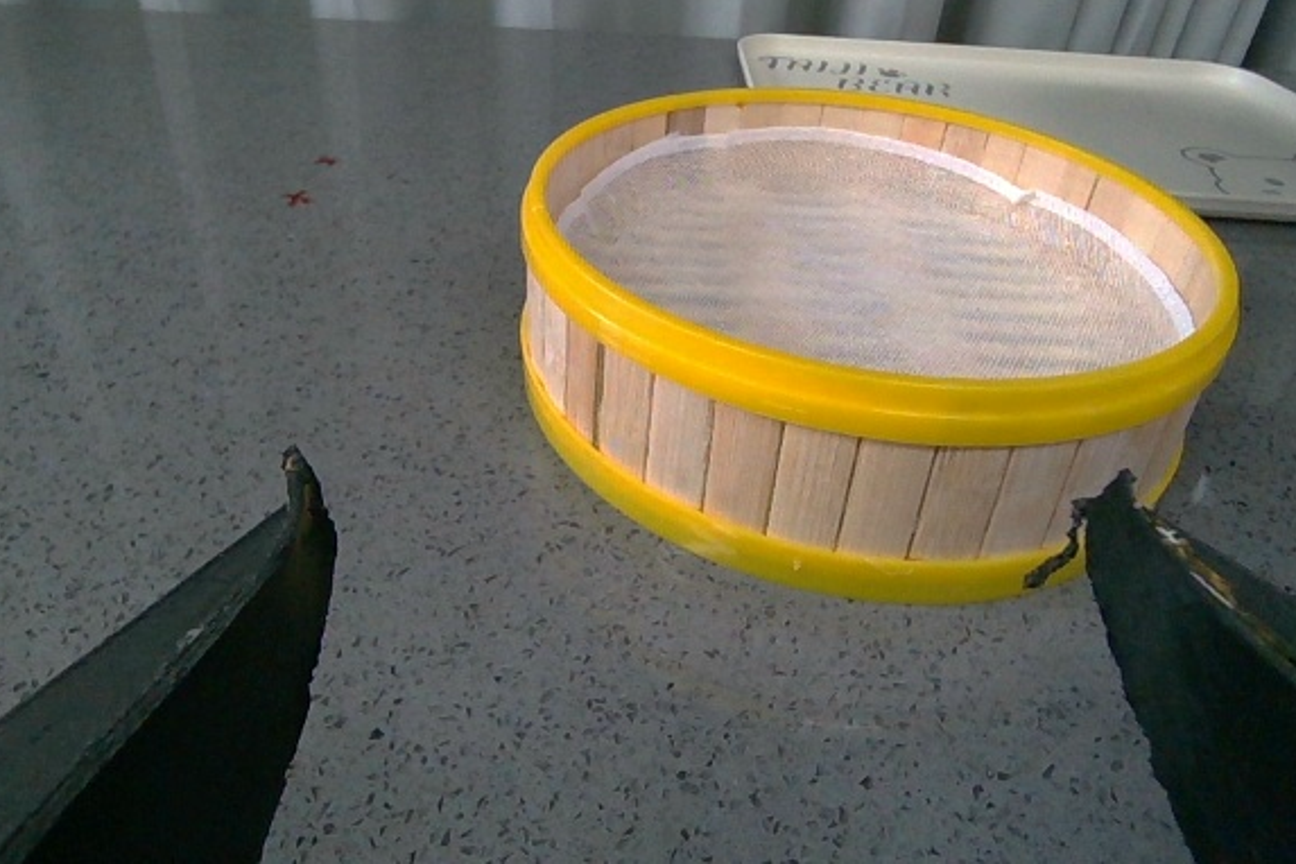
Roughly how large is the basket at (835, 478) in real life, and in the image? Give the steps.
Actual size ≈ 18.2 cm
Edges: (526, 304), (1201, 389)
Size in pixels = sqrt((1201 - 526)^2 + (389 - 304)^2) = 680 px
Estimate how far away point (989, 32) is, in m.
0.736
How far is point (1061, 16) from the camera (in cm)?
70.6
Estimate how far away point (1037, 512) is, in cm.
22.3
